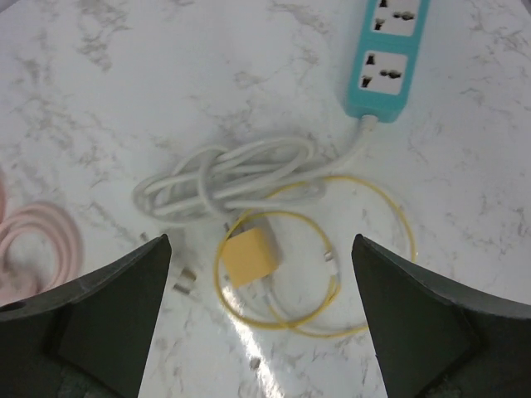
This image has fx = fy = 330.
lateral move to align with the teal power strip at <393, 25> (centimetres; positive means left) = -11.1
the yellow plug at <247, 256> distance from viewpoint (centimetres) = 28.1
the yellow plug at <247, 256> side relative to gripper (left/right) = left
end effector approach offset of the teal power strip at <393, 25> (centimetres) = 20.1
